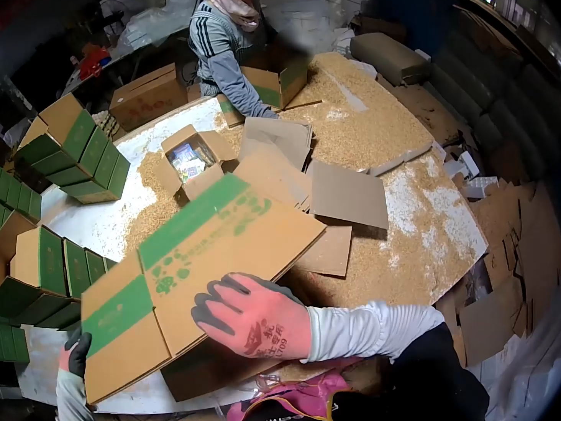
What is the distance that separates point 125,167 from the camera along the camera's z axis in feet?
2.825

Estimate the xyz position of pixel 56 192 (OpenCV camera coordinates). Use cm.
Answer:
(-122.3, -9.7, 85.1)

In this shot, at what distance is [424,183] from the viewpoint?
77.5 centimetres

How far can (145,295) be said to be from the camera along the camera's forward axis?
30.3 centimetres

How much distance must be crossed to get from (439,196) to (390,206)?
0.239 metres

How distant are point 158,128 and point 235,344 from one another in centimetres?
110.0

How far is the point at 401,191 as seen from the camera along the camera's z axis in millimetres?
767

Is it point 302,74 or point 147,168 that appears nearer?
point 147,168

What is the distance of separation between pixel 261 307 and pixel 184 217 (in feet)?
0.910

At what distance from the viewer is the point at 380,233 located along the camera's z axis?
0.704m

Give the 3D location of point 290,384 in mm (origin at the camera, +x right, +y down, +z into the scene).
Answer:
(44, 466, 509)

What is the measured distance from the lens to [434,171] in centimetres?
79.5

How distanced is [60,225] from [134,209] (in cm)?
52.9

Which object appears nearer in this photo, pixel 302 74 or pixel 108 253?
pixel 108 253

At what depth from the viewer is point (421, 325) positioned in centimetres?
25.5

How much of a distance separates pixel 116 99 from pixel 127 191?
131.1 centimetres

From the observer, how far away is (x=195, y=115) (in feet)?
3.290

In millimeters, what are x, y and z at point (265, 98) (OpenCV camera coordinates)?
(-54, -477, 927)

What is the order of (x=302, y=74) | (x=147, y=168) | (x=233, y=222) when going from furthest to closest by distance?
(x=302, y=74) → (x=147, y=168) → (x=233, y=222)

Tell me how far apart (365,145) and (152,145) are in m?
0.901

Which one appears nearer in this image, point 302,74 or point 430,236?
point 430,236

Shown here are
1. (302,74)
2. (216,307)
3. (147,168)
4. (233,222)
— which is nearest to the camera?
(216,307)

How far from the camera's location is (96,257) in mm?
576
